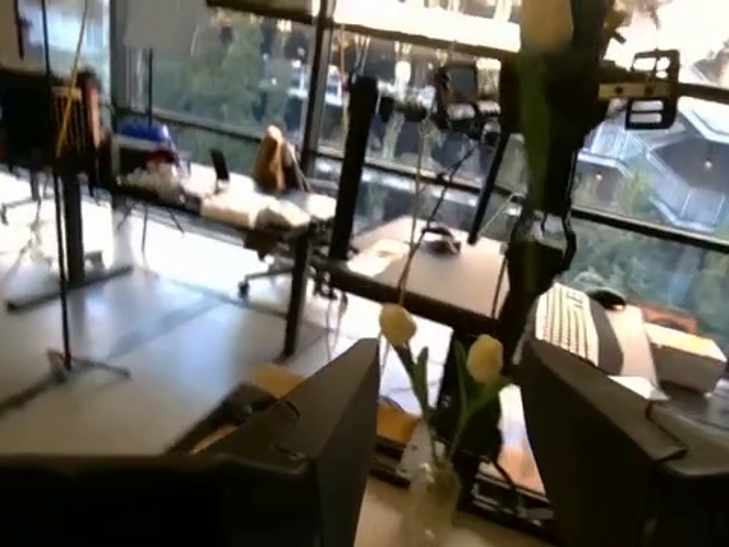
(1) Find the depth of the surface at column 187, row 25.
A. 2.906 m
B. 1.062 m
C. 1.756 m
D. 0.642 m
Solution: A.
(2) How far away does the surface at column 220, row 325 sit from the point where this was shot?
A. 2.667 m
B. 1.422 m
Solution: A.
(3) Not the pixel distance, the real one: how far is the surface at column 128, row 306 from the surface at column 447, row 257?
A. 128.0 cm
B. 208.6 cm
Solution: B.
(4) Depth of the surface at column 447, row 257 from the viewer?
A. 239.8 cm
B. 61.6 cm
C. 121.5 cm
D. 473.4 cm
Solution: C.
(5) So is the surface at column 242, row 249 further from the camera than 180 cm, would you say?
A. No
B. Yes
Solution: B.
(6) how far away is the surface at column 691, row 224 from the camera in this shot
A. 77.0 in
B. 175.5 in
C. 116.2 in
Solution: C.
